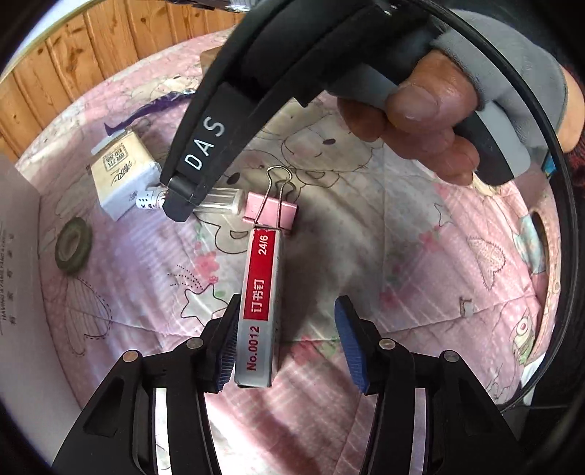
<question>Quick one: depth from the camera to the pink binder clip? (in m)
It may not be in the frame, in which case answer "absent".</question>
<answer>0.138</answer>
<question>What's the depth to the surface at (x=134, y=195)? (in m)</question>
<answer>0.139</answer>
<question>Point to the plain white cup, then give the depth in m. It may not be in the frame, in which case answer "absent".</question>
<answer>absent</answer>
